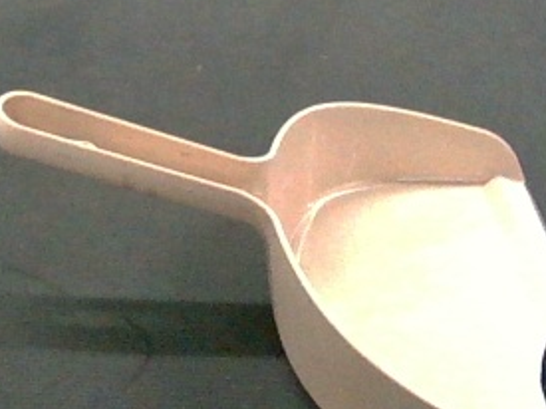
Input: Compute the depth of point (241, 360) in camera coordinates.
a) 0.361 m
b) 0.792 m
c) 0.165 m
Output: a) 0.361 m
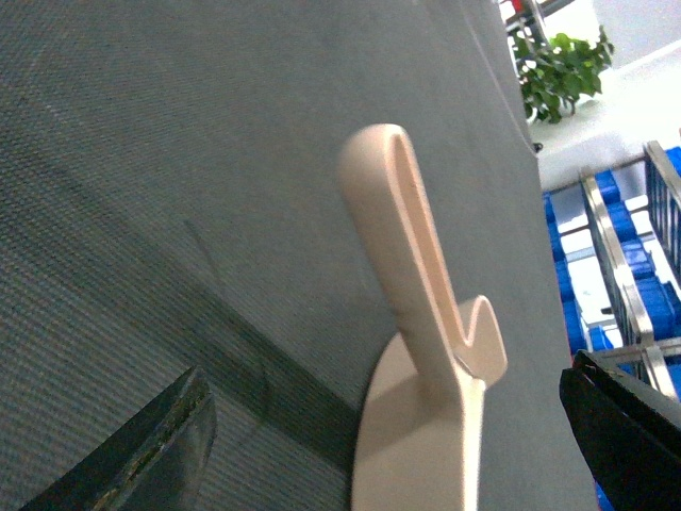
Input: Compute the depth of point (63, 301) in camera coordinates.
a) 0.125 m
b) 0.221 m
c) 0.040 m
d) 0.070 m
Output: a) 0.125 m
